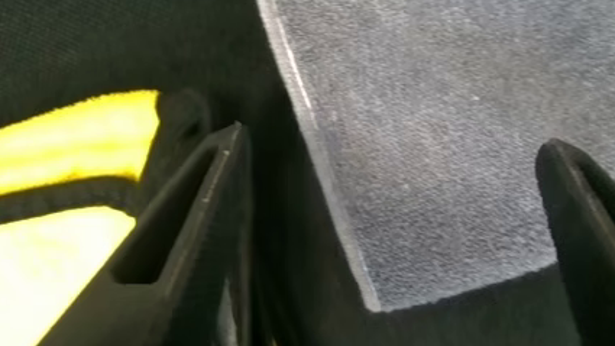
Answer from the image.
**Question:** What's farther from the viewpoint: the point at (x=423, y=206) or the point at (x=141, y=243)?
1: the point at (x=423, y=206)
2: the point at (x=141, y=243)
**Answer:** 1

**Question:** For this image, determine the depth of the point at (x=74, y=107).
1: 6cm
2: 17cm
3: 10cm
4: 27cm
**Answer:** 2

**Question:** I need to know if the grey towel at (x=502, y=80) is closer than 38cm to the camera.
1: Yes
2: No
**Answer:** 1

